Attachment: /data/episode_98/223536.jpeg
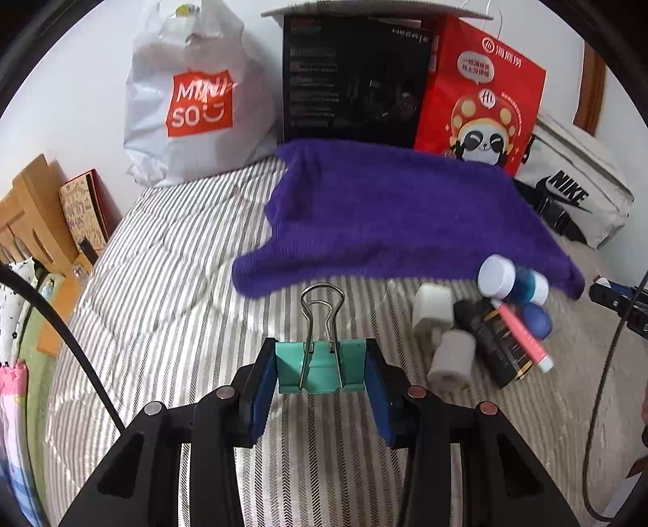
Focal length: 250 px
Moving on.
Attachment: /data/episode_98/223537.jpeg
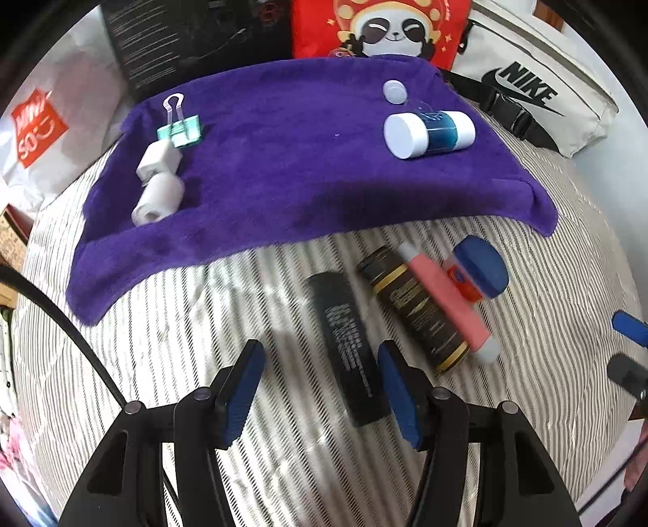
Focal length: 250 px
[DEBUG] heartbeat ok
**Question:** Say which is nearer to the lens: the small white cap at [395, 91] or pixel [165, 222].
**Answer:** pixel [165, 222]

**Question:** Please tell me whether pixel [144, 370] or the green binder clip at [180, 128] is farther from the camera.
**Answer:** the green binder clip at [180, 128]

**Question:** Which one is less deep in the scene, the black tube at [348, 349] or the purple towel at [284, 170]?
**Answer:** the black tube

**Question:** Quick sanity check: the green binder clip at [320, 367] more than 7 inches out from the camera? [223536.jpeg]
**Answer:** no

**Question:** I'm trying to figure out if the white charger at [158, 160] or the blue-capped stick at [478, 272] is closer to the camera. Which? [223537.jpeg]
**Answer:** the blue-capped stick

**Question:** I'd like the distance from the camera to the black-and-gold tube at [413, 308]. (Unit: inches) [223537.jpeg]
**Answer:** 4.8 inches

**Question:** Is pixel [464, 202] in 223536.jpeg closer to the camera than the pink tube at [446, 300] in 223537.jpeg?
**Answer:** no

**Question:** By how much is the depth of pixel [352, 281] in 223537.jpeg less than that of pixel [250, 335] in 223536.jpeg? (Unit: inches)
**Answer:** 1.2 inches

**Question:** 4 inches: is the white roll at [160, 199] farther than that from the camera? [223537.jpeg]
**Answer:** yes

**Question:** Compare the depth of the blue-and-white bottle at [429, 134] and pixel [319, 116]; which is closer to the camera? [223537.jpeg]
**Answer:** the blue-and-white bottle at [429, 134]

